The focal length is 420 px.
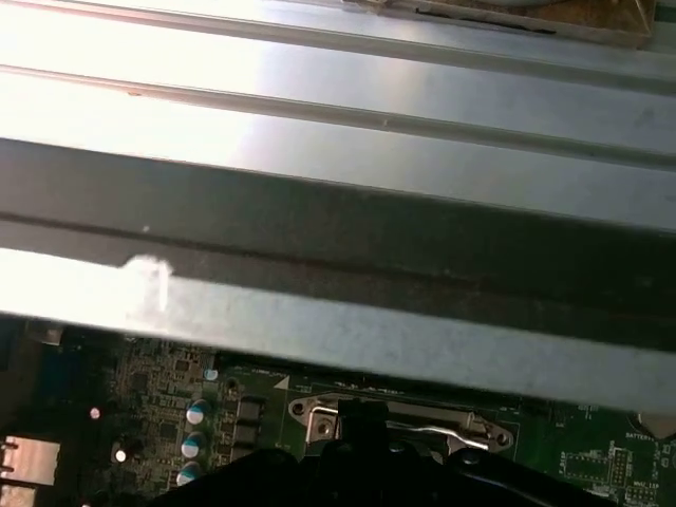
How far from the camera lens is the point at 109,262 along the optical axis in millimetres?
45

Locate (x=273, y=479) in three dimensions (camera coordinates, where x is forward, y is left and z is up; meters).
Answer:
(0.099, 0.015, -0.053)

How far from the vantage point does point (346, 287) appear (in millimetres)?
44

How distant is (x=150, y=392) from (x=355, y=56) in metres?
0.199

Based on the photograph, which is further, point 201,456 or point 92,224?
point 201,456

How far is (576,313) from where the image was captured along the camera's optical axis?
0.144 feet

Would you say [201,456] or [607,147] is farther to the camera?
[607,147]

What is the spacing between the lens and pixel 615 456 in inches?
7.57

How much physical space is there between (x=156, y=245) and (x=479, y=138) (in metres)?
0.210

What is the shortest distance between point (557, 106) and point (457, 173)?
0.065 meters

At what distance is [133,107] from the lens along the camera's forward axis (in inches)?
8.71

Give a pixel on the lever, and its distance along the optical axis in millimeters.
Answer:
(436, 427), 191 millimeters

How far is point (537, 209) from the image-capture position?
218mm

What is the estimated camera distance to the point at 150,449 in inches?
7.68

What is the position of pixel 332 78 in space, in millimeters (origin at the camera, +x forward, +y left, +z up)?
(223, 3, 96)

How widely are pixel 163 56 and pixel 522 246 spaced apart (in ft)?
0.782

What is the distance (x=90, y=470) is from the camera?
195 millimetres

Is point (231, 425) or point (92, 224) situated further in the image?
point (231, 425)
